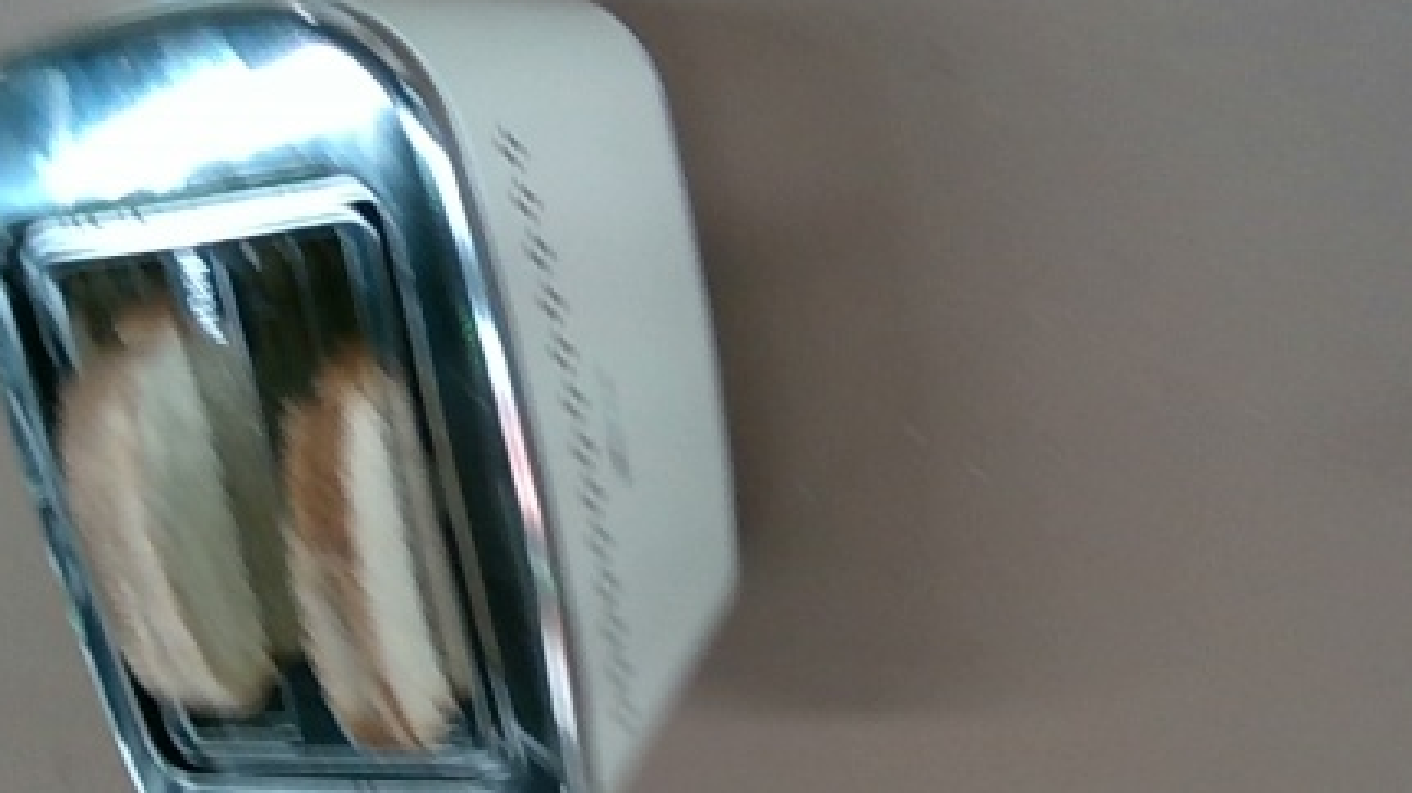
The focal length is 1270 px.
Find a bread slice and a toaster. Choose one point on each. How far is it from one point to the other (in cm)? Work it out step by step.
Bread slice: pixel (388, 650), depth ≈ 31.0 cm
Toaster: pixel (424, 191), depth ≈ 28.9 cm
Gap across the image ≈ 10.8 cm
Depth gap = 31.0 − 28.9 = 2.1 cm
Total distance = √(gap across the image² + depth gap²) = √(10.8² + 2.1²) = 11.0 cm
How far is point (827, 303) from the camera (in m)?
0.456
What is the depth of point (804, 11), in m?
0.425
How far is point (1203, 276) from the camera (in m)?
0.418
